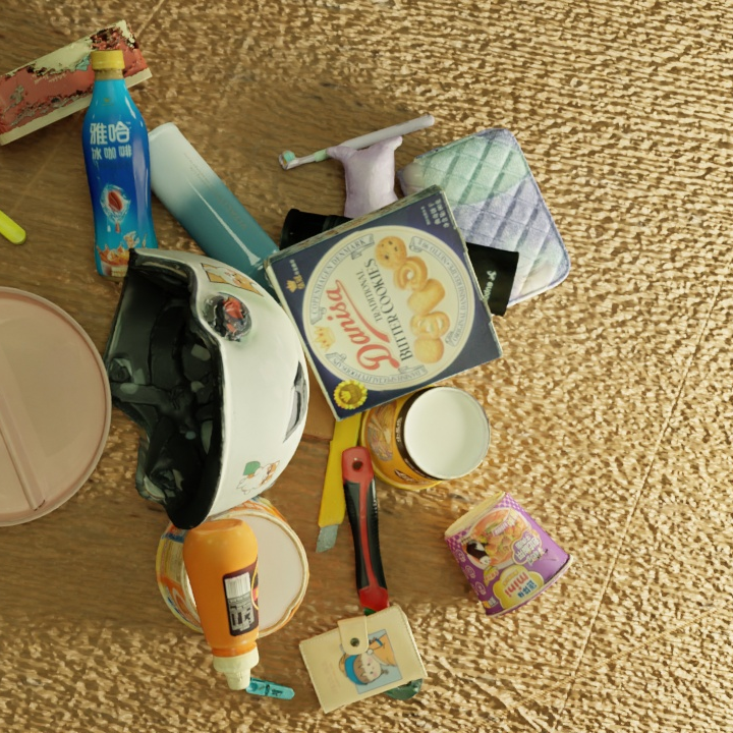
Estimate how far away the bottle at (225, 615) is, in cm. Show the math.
Edge pixels: (228, 519), (230, 688)
Physical size ≈ 15.1 cm
Size in pixels = √((230 - 228)² + (688 - 519)²) = 169 px
Focal length ≈ 930 px
Depth = focal length × physical size / size in pixels = 930 × 15.1 / 169 = 83.1 cm
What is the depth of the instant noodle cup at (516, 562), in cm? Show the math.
Edge pixels: (477, 505), (536, 597)
Physical size ≈ 11.5 cm
Size in pixels = √((536 - 477)² + (597 - 505)²) = 109 px
Depth = focal length × physical size / size in pixels = 930 × 11.5 / 109 = 98.1 cm
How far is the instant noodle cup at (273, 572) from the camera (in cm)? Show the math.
Edge pixels: (155, 567), (309, 568)
Physical size ≈ 15.1 cm
Size in pixels = √((309 - 155)² + (568 - 567)²) = 154 px
Depth = focal length × physical size / size in pixels = 930 × 15.1 / 154 = 91.2 cm
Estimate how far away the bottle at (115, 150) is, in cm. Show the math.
Edge pixels: (102, 49), (122, 277)
Physical size ≈ 22.4 cm
Size in pixels = √((122 - 102)² + (277 - 49)²) = 229 px
Depth = focal length × physical size / size in pixels = 930 × 22.4 / 229 = 91.0 cm
